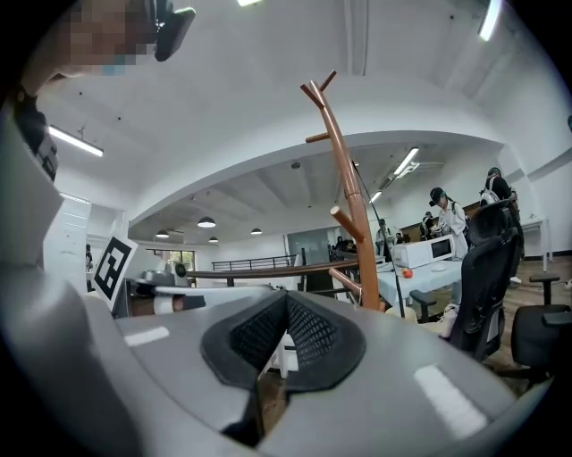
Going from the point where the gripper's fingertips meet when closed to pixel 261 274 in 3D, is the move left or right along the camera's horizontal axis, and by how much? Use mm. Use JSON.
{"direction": "left", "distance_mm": 234}

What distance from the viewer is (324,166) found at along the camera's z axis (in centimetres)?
366.2

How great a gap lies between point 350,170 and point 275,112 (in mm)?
1732

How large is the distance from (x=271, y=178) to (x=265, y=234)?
2.83 m

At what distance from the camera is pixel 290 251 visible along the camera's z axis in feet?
19.95

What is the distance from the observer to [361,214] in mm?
241

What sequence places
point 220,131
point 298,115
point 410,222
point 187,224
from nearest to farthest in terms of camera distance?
1. point 298,115
2. point 220,131
3. point 410,222
4. point 187,224

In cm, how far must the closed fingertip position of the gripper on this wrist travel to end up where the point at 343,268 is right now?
102.2

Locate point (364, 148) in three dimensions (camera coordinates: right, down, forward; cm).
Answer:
(191.2, -195.8, 289.0)

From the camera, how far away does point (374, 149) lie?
2890 millimetres

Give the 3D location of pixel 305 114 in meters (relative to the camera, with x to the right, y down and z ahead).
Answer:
(0.187, -1.270, 1.280)

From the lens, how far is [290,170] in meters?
3.73

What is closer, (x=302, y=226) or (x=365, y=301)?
(x=365, y=301)

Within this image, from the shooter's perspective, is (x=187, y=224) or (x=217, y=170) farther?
(x=187, y=224)

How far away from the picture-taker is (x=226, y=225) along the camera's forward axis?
637.2cm

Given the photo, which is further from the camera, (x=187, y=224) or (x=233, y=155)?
(x=187, y=224)

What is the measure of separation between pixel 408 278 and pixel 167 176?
11.328ft

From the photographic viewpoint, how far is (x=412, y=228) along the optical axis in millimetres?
4038

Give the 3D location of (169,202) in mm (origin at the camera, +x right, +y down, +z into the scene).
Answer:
(-2010, -394, 1813)

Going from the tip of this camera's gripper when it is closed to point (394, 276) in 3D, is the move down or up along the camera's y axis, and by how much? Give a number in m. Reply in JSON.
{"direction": "down", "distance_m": 0.427}

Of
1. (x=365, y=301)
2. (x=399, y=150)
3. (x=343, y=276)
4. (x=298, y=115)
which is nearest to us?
(x=365, y=301)

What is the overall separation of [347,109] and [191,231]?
22.532ft

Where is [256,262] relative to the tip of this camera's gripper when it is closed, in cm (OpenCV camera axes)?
(-147.6, 168.8, 594.0)

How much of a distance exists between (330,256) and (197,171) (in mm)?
5507

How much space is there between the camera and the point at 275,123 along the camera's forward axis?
1348 millimetres

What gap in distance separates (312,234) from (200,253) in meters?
5.85

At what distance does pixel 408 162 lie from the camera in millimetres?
2487
